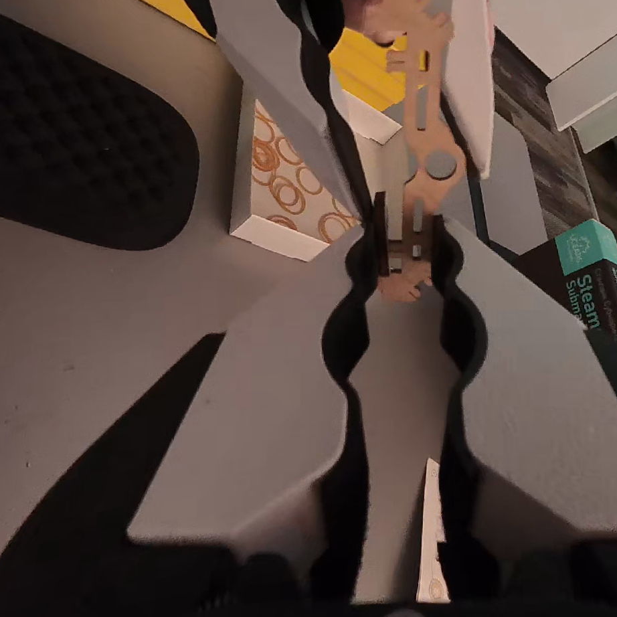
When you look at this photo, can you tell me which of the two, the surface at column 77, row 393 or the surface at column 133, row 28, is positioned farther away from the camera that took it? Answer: the surface at column 133, row 28
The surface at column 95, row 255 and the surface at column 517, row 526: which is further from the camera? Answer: the surface at column 95, row 255
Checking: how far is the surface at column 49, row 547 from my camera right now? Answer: 2.8 inches
